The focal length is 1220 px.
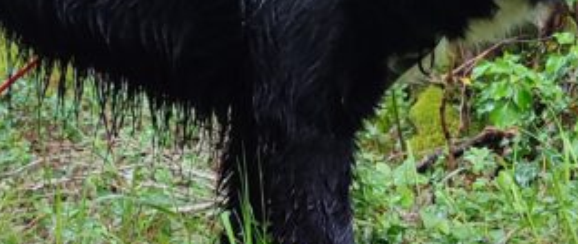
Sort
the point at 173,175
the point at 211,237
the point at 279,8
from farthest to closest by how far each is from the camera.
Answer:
the point at 173,175
the point at 211,237
the point at 279,8

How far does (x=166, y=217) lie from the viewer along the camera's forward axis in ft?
12.1

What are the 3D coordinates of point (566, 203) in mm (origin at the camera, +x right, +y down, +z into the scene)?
(735, 214, 3251)

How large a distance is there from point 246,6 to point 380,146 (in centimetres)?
227

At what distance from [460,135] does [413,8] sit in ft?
6.70

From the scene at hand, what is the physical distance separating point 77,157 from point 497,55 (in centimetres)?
172

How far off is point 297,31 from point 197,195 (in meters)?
1.53

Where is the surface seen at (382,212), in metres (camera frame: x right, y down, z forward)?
(0.29, 0.28, 3.75)

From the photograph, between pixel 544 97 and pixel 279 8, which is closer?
pixel 279 8

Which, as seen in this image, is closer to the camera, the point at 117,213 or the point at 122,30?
the point at 122,30

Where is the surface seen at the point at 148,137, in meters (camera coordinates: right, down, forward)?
(-0.58, 0.06, 4.99)

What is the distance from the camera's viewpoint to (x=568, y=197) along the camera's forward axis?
3313 millimetres

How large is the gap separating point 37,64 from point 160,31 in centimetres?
52

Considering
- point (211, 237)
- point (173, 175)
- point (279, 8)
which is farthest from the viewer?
point (173, 175)

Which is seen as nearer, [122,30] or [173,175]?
[122,30]

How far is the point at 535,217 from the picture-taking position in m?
3.32

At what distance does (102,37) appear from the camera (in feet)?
10.4

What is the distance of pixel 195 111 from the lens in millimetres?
3440

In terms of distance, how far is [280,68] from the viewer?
3003 mm

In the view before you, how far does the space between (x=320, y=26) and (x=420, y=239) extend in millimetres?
847

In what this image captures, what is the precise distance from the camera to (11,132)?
5019 mm

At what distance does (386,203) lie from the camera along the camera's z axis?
3.68 metres

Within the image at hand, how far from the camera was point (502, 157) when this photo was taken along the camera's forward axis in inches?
170
